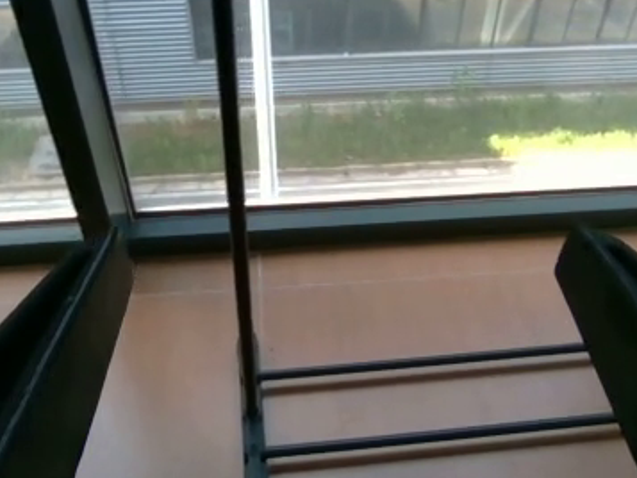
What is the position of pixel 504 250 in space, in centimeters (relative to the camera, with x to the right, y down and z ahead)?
(26.6, 1.7, 83.9)

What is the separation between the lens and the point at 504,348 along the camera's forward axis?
692 millimetres

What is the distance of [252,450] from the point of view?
568mm

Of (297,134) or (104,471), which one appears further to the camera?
(297,134)

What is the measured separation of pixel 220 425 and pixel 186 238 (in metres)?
0.30

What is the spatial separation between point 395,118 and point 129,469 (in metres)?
0.58

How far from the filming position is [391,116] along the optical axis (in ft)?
2.79

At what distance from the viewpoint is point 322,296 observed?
0.75 metres

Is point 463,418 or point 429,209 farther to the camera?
point 429,209

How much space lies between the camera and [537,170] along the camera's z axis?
3.035ft

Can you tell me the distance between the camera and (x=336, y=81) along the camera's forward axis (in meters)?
0.81

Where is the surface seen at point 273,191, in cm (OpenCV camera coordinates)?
(-6.6, -7.0, 88.0)

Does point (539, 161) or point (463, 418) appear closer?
point (463, 418)

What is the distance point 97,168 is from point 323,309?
0.32m

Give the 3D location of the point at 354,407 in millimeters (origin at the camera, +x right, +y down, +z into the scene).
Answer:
(39, 183, 622)

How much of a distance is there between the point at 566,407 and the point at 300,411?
29.1 centimetres

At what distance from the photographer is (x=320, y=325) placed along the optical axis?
710 millimetres

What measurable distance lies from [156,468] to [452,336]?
1.214 feet

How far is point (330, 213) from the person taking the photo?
866mm

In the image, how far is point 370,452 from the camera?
58.4cm

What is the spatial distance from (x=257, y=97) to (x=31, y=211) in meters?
0.38
